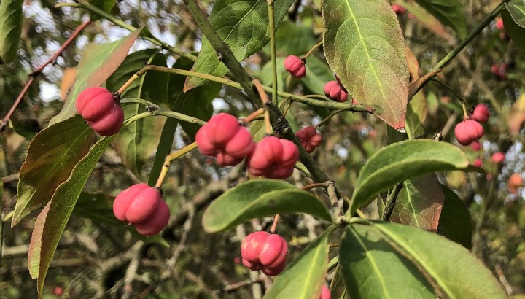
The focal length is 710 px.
Q1. For this image, determine the depth of the green leaf at (259, 204). (Unit: centimeters) Number only.
A1. 15

Q2. For this image, determine the depth of point (226, 17). (Unit: centimeters) Number only.
A2. 21

Q3. For this image, determine the depth of the pink fruit at (224, 140). (Unit: centimeters) Number only.
A3. 16

Q4. For this image, determine the depth of the red-tinged leaf at (50, 163). (Unit: centimeters) Number only.
A4. 20

